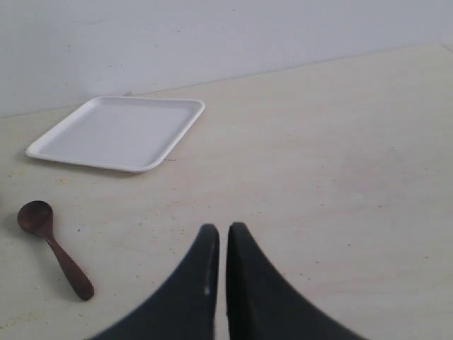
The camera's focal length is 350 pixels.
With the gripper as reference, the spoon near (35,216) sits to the left.
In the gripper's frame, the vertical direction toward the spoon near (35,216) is down.
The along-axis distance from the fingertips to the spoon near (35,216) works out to 27.9cm.
